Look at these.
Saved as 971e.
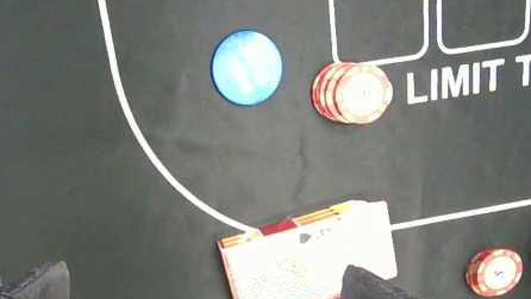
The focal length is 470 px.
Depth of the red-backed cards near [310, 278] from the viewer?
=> about 34.7 cm
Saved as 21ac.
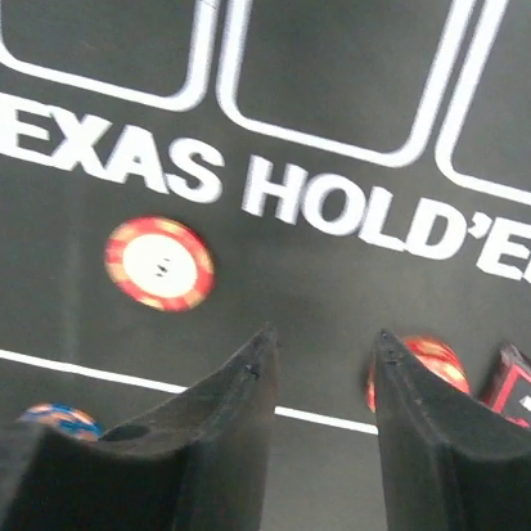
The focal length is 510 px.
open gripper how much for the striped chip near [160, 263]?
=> about 4.3 cm
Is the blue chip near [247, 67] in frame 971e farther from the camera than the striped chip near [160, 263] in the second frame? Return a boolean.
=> true
